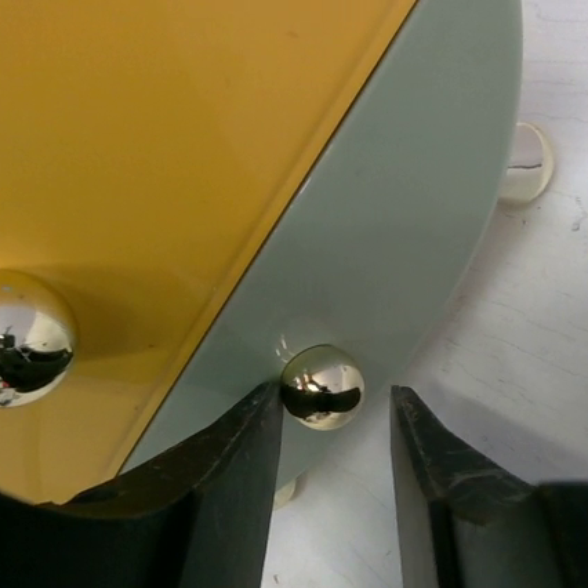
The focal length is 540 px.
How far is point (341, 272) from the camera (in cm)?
13.8
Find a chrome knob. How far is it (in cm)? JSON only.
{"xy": [2, 341], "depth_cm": 9.3}
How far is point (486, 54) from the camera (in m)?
0.117
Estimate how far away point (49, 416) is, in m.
0.120
